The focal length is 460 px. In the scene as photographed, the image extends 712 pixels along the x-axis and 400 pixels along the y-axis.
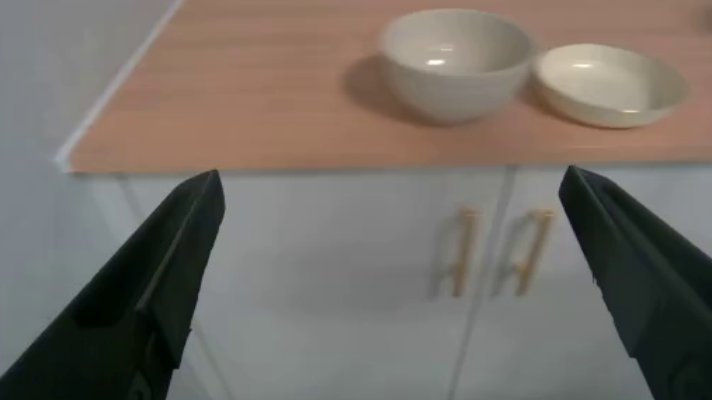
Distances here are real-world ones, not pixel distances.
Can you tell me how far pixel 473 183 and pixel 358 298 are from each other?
0.637 ft

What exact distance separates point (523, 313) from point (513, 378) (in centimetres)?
16.2

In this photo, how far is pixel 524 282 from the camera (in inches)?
18.89

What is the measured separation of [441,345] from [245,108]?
0.38 metres

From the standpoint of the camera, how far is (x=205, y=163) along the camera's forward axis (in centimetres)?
37.0

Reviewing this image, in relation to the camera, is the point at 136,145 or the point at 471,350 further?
the point at 471,350

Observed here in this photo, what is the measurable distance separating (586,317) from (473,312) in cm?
13.6

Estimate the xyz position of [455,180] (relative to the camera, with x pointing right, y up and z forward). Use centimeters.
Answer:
(8.5, 1.6, 38.9)

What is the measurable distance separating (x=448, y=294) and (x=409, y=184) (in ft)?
0.55

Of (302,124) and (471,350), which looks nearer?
(302,124)

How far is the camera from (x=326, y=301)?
1.673 ft

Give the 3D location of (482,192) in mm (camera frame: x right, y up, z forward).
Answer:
(110, 6, 398)

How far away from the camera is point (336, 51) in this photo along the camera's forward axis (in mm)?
487

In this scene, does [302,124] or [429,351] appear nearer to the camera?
[302,124]

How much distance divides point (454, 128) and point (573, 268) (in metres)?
0.22

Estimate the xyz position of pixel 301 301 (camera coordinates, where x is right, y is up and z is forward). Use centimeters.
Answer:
(-6.1, -11.3, 51.1)

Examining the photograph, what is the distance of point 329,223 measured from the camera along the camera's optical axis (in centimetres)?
42.5

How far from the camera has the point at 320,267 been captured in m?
0.47

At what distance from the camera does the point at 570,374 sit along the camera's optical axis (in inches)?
24.50

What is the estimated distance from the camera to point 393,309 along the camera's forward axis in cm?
52.0

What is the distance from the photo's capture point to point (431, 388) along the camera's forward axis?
0.66m
